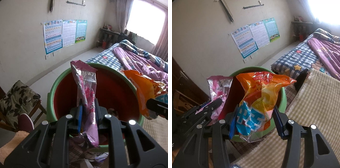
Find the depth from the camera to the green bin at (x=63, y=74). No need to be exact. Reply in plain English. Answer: Maybe 209 mm.
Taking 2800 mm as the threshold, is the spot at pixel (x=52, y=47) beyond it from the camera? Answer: no
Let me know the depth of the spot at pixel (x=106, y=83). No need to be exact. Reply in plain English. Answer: Estimated at 279 mm.
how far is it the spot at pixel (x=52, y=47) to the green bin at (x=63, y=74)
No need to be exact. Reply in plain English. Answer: Somewhere around 1333 mm.
